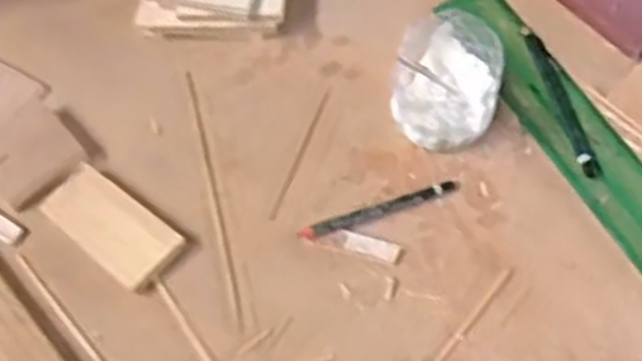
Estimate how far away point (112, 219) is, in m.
0.60
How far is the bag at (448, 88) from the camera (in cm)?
61.5
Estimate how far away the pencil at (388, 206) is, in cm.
60.4
